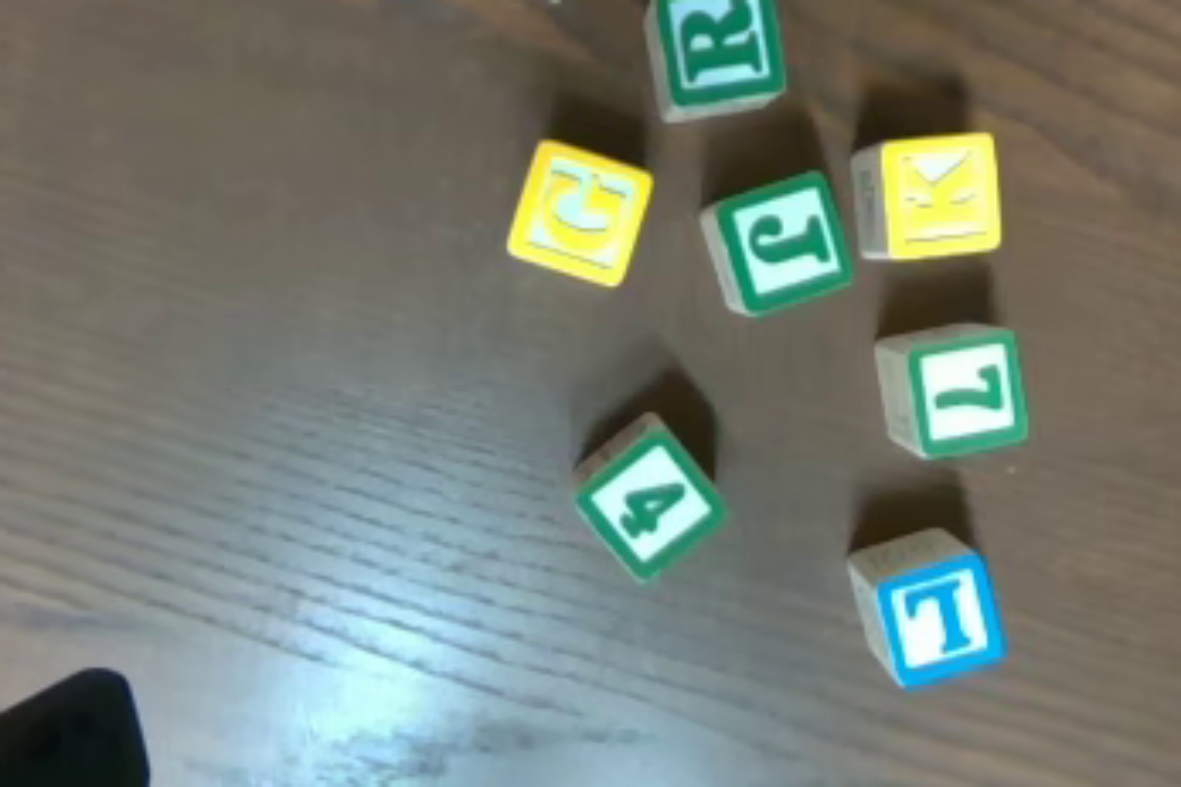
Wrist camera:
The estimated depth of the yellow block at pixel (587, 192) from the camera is 27.6 centimetres.
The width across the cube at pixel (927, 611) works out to 3.5 centimetres.
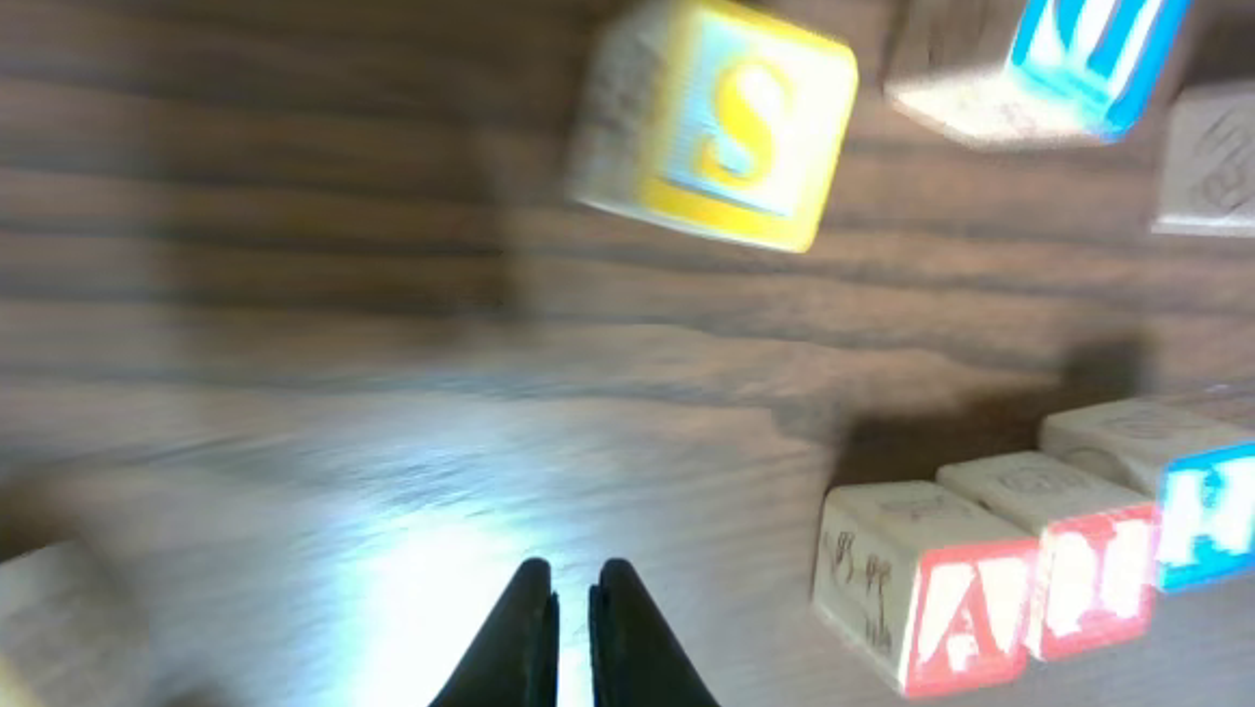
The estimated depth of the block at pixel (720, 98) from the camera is 9.9 centimetres.
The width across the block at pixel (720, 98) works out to 4.4 centimetres.
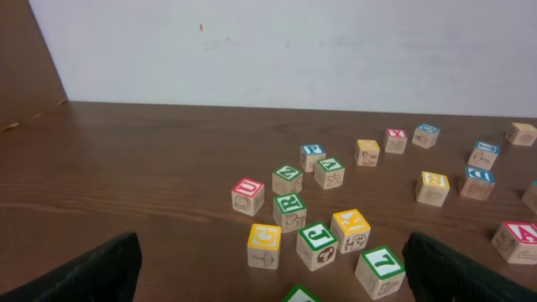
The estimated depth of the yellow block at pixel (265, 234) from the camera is 26.9 centimetres.
